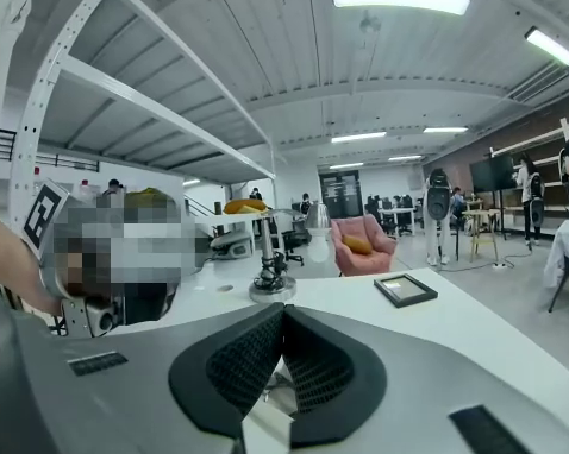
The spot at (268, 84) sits 213.9 cm from the camera.
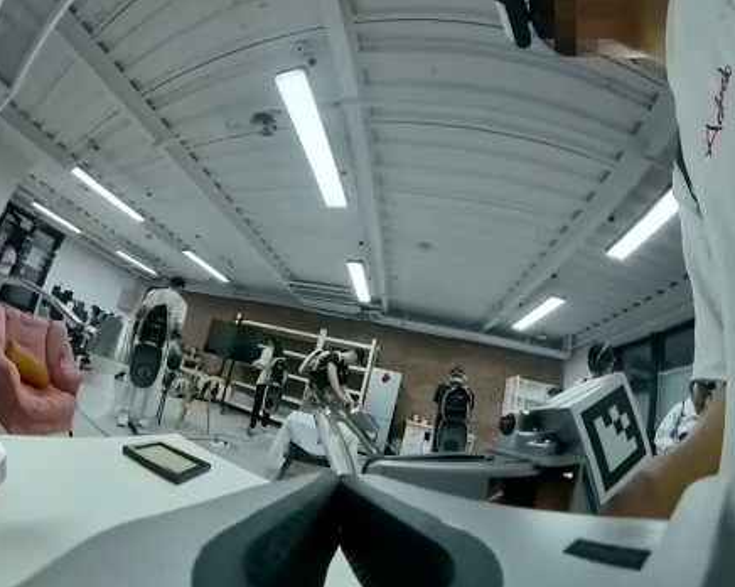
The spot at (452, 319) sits 458.9 cm from the camera.
